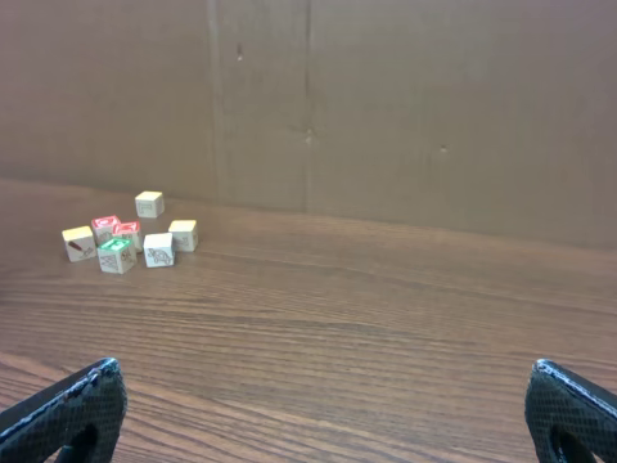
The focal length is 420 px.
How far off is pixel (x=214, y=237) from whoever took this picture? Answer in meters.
0.575 meters
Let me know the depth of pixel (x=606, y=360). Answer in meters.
0.363 meters
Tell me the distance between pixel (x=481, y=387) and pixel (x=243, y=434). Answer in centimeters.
19.1 centimeters
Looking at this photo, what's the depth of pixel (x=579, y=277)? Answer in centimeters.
49.0 centimeters
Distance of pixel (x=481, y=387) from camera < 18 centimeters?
No
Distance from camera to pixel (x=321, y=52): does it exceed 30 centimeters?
Yes
